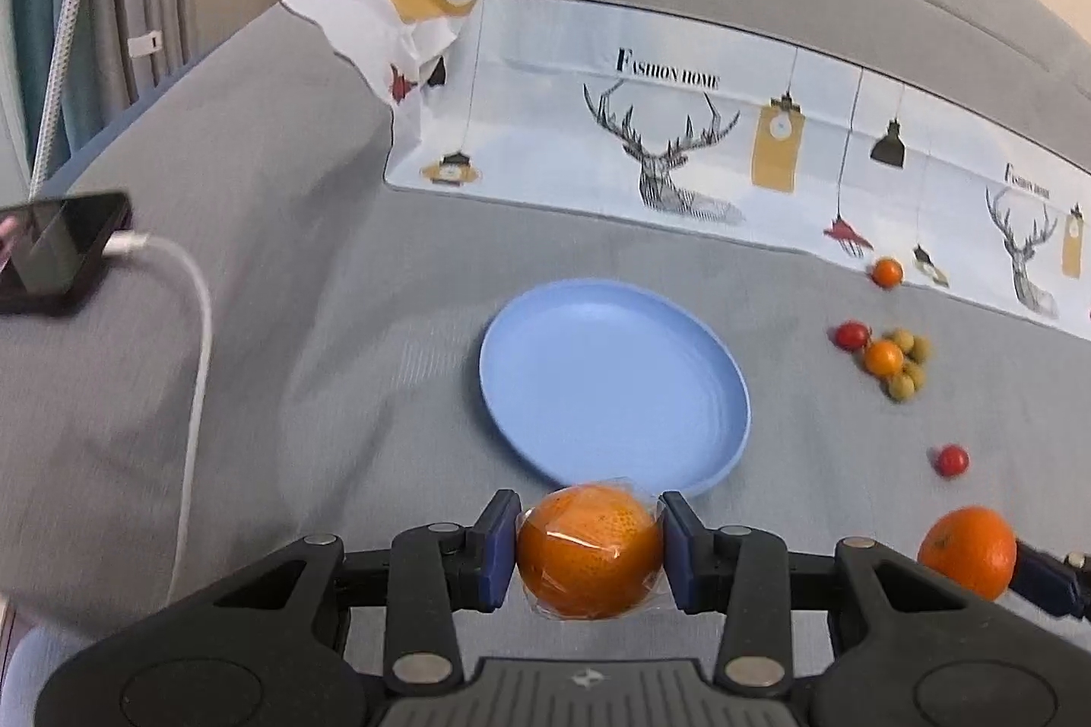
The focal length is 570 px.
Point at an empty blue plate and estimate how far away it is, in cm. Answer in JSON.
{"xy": [608, 392], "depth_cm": 40.8}
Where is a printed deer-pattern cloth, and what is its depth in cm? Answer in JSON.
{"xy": [683, 148], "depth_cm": 65.3}
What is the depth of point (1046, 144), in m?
0.634
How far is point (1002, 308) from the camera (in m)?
0.653
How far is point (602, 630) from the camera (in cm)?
29.2
